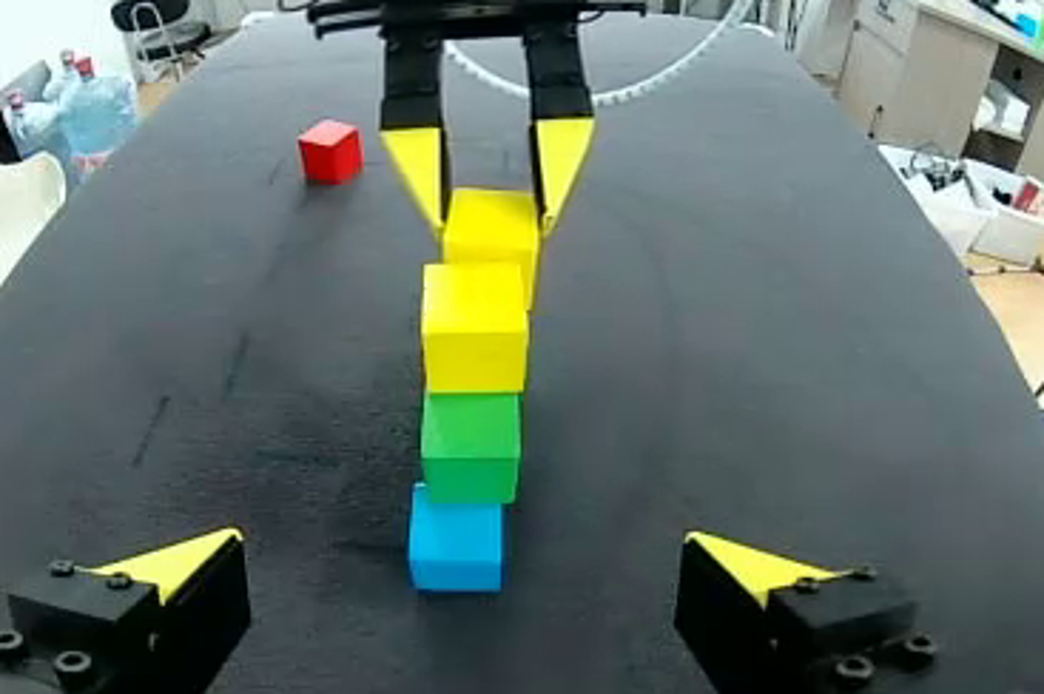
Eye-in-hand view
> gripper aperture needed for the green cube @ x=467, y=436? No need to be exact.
Approximately 3cm.
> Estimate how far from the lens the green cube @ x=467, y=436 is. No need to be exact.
Approximately 18cm.
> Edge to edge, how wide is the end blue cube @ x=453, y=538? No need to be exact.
Approximately 3cm.
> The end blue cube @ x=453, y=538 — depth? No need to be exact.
Approximately 19cm.
